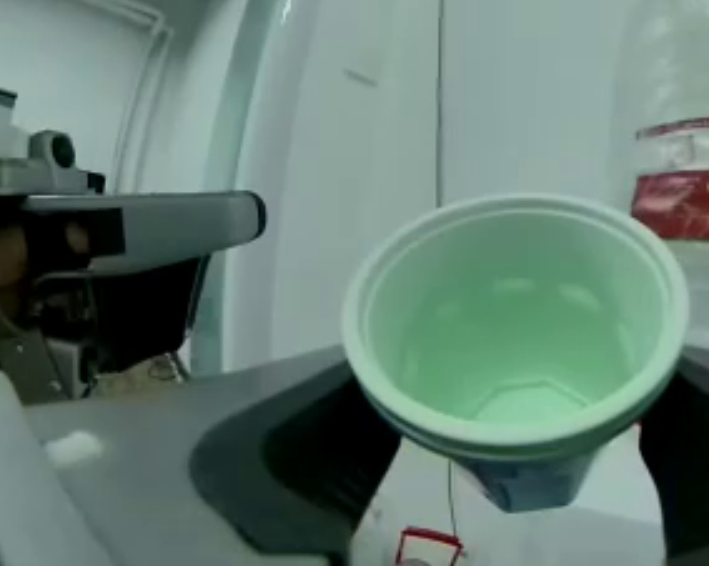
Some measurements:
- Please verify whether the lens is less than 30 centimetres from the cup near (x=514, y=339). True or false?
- true
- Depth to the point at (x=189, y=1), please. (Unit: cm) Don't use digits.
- three hundred thirty-eight centimetres
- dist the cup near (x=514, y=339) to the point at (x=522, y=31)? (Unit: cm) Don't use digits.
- seventy centimetres
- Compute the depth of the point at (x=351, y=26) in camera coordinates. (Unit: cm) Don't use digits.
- eighty-four centimetres
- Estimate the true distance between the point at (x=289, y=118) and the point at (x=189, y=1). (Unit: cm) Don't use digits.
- three hundred eighty-six centimetres
